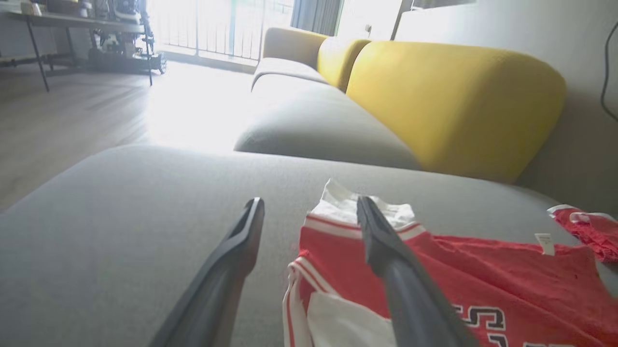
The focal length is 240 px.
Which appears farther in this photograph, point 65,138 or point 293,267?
point 65,138

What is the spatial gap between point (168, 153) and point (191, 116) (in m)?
1.25

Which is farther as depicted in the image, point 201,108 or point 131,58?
point 131,58

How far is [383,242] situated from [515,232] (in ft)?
1.39

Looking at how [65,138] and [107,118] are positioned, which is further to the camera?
[107,118]

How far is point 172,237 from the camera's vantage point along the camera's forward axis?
24.7 cm

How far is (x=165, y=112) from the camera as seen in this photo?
1.51m

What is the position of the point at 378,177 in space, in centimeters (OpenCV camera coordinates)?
(13.4, 2.0, 44.5)

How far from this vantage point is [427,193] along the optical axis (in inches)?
16.50

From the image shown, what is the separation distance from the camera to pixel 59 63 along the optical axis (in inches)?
77.16

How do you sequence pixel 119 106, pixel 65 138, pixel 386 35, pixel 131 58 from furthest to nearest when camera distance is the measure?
pixel 131 58
pixel 386 35
pixel 119 106
pixel 65 138

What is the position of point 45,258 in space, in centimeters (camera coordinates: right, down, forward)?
(-24.5, 8.5, 20.6)

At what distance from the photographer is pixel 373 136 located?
73.0 cm

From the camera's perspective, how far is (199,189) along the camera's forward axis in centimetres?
32.6

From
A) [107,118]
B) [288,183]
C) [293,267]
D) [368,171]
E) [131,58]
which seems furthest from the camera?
[131,58]

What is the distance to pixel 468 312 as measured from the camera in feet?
0.74

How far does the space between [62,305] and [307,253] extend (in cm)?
20.4

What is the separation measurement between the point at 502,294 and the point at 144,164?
1.664 ft

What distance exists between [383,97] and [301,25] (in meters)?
2.56

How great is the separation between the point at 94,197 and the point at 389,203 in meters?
0.40

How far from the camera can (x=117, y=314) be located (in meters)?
0.18

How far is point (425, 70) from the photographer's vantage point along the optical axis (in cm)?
82.2

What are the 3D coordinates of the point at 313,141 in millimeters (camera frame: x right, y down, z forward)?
(14, -69, 648)
